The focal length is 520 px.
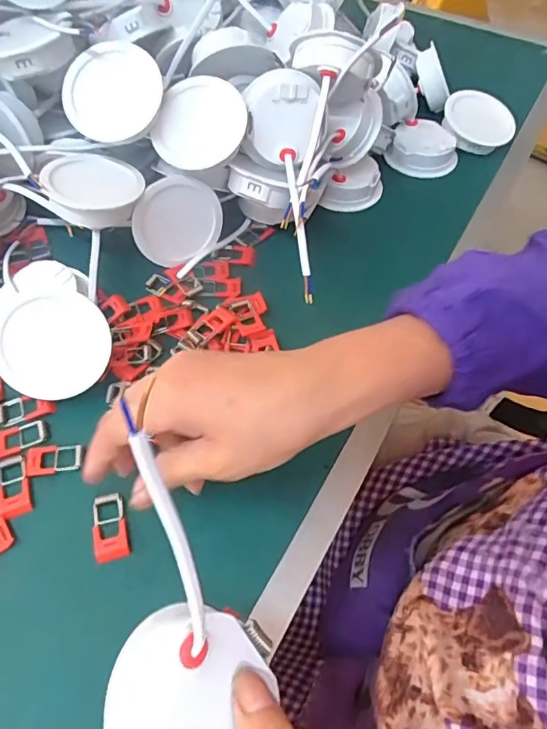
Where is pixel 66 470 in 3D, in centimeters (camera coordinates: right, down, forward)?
(-12.8, 6.5, 32.1)

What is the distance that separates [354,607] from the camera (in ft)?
1.371

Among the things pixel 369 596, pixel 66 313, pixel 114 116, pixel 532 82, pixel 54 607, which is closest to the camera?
pixel 54 607

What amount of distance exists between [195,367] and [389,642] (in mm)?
200

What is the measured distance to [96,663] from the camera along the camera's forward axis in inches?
11.44

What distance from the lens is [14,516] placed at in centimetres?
30.6

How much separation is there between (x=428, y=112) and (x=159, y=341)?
1.282ft

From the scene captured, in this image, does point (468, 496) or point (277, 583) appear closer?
point (277, 583)

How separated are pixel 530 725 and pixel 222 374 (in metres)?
0.219

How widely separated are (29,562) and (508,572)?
0.268 meters

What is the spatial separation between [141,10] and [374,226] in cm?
26.4

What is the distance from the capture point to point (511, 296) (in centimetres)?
26.3

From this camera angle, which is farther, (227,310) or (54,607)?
(227,310)

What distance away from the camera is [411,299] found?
0.280m

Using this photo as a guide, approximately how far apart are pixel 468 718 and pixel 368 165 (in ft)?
1.340

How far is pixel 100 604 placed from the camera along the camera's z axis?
0.974 ft

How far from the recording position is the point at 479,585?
0.311 metres

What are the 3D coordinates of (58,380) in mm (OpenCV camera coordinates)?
(-141, 10, 335)

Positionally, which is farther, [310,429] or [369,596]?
[369,596]

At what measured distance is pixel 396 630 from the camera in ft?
1.030

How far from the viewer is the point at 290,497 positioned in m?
0.323

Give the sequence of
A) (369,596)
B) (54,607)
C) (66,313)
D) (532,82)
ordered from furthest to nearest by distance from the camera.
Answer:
1. (532,82)
2. (369,596)
3. (66,313)
4. (54,607)

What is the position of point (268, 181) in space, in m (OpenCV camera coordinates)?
(-0.004, -0.137, 0.380)
